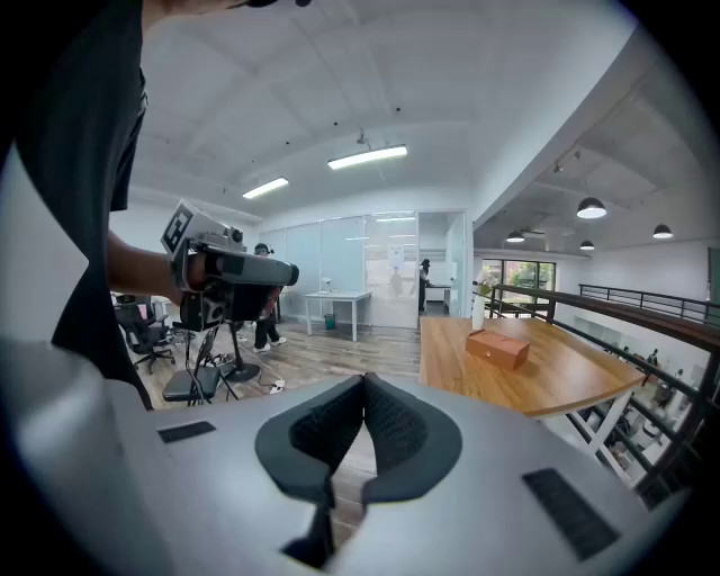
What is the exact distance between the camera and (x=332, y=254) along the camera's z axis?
12.424 ft

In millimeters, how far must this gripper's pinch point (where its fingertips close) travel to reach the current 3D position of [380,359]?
2303

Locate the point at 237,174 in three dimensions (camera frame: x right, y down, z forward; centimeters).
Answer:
(-312.9, -282.1, 319.4)

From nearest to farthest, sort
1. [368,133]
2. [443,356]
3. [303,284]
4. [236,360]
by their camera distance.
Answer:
[443,356], [236,360], [368,133], [303,284]

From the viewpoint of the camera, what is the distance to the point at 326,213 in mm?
3797

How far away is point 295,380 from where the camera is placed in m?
1.645

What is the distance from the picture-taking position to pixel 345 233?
3.685 metres

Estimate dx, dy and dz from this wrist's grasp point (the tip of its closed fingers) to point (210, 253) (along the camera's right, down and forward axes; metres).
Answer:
(-0.131, -0.084, 0.015)

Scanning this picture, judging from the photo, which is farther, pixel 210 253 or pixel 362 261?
pixel 362 261

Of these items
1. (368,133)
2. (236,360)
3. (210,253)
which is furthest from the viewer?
(368,133)

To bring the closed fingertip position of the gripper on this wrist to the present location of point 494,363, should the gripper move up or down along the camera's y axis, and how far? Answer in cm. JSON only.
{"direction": "down", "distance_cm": 26.0}

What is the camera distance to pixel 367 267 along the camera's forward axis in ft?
11.789

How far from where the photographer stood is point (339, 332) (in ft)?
10.574

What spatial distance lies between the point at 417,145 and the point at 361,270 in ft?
8.755

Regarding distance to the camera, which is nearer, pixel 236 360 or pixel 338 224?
pixel 236 360

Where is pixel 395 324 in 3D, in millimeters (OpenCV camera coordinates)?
(676, 777, 3536)

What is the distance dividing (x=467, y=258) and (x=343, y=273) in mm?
2563

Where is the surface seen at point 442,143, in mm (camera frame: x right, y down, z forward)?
(1385, -2542, 2289)

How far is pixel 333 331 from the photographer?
3.259 m

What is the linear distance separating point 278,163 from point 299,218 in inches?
55.69

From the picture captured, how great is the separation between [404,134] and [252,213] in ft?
14.384

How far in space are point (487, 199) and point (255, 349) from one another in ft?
14.095

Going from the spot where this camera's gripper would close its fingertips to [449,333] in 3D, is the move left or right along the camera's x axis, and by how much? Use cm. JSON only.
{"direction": "right", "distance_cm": 52.2}

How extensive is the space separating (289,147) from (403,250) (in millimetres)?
3116

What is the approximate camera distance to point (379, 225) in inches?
137.23

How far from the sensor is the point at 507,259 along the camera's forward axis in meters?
4.675

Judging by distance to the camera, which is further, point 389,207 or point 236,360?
point 389,207
